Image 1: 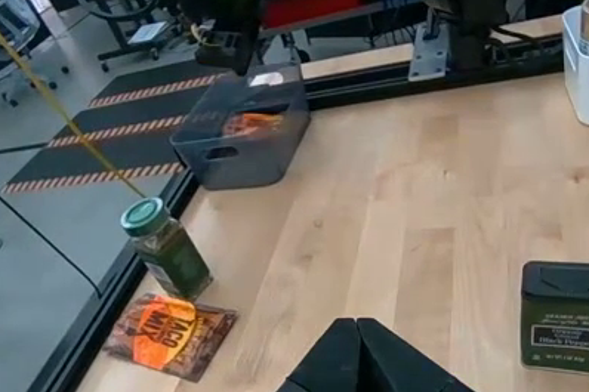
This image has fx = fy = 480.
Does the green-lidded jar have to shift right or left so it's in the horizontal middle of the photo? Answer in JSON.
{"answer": "right"}
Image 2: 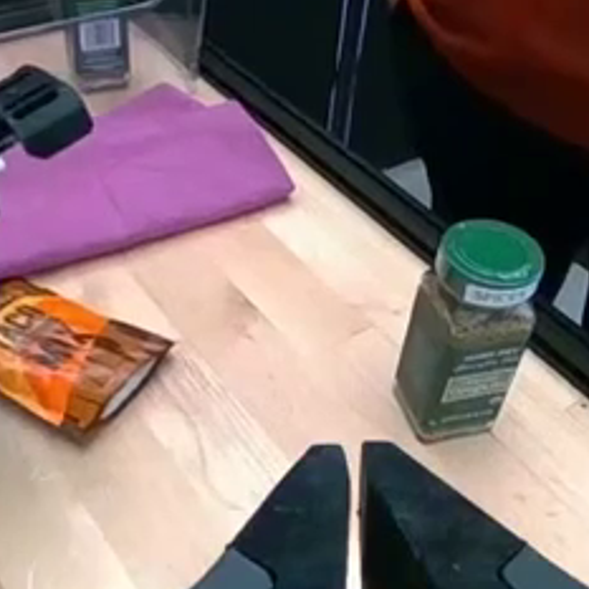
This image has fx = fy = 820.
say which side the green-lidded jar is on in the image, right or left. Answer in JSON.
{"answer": "right"}
